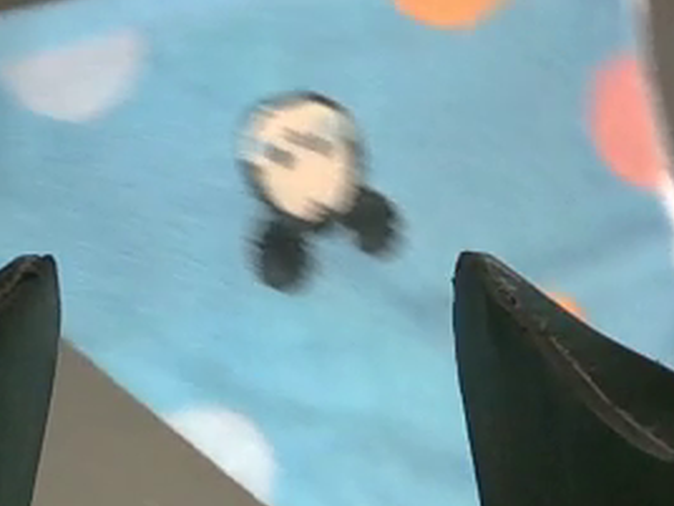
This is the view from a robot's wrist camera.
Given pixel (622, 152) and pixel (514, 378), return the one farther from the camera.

pixel (622, 152)

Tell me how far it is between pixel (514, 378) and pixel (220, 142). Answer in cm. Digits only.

19.2

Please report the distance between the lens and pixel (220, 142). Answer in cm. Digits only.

29.6

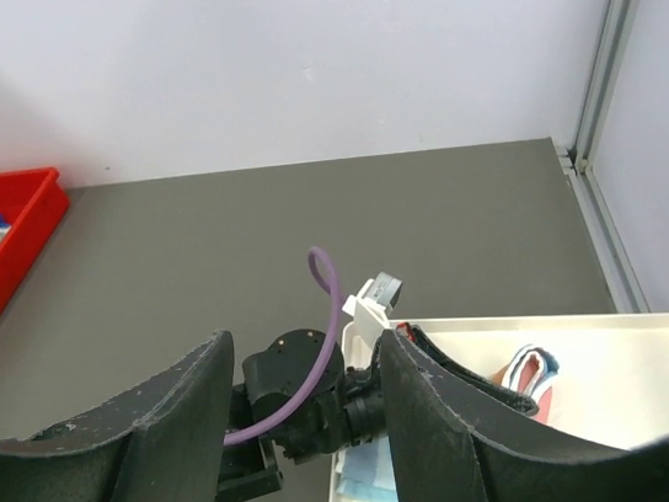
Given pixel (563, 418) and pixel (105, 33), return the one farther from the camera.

pixel (105, 33)

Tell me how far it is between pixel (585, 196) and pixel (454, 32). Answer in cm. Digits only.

31.7

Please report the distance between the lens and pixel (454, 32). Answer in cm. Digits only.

70.5

